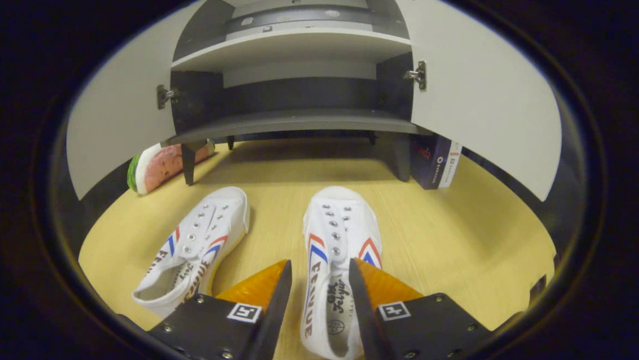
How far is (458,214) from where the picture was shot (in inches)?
9.28

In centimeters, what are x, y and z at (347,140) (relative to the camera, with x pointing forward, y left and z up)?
(58.0, -9.5, 15.1)

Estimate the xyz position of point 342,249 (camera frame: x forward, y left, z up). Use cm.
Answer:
(14.9, -2.2, -7.2)

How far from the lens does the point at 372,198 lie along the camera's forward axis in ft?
0.941

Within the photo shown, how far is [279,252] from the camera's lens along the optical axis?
188 mm

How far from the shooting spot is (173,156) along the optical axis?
0.334 metres

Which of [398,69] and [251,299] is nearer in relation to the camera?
[251,299]

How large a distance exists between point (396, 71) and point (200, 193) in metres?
0.516

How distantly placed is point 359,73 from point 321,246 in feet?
1.807

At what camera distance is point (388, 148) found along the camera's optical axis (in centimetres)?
52.2

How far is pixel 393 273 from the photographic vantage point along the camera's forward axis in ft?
0.517

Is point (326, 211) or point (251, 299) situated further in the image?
point (326, 211)

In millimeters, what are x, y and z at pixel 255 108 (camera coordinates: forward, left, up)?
(482, 195, 252)

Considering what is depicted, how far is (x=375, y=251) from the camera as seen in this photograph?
0.152 metres

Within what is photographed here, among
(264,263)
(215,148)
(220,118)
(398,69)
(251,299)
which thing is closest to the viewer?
(251,299)

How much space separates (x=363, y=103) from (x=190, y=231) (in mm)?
564

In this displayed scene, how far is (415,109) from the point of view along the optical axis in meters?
0.251

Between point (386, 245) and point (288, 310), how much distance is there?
144 millimetres

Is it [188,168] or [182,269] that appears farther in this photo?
[188,168]

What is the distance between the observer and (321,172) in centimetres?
37.0

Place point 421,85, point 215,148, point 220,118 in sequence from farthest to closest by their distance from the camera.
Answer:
point 215,148 > point 220,118 > point 421,85

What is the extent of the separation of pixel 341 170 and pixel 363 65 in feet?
1.298
